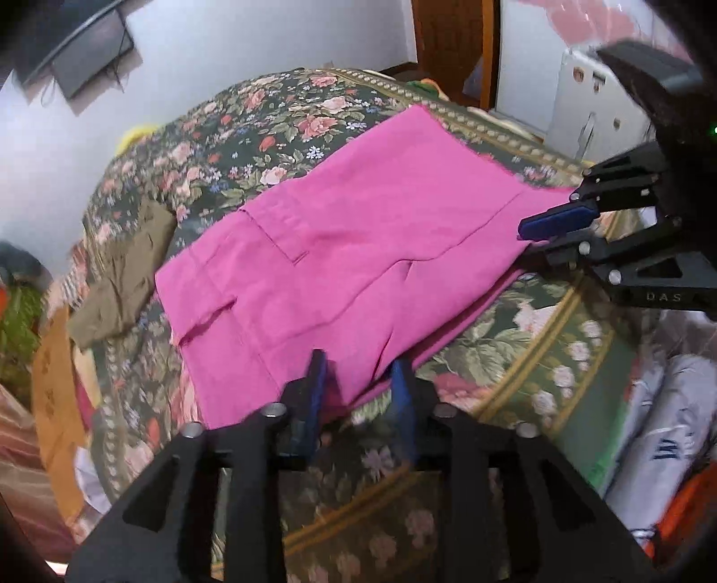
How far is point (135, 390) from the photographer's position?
0.254m

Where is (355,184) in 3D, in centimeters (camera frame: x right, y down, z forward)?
(-0.5, -9.5, 23.6)

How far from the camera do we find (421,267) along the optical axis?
0.161m

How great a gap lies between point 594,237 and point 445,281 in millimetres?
95

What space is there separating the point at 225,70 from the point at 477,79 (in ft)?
4.830

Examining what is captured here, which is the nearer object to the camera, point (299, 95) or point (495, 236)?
point (495, 236)

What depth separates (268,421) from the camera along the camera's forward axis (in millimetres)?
73

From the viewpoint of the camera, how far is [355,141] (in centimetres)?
26.5

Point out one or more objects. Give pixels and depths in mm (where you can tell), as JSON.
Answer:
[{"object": "olive garment", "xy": [121, 278]}, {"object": "pink pants", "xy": [341, 251], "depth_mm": 181}, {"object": "wall-mounted screen", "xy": [90, 58]}, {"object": "bed", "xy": [278, 121], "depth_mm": 356}]

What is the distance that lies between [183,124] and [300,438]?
0.797 metres

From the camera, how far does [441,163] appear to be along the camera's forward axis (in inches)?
9.51

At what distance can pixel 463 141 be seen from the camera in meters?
0.308

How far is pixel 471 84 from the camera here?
1288 mm

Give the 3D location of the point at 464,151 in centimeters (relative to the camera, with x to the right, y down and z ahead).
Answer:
(11.1, -14.6, 25.2)

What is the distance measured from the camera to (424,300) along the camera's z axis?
0.142m

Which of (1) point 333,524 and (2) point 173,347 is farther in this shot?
(2) point 173,347

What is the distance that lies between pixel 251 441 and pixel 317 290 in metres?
0.109
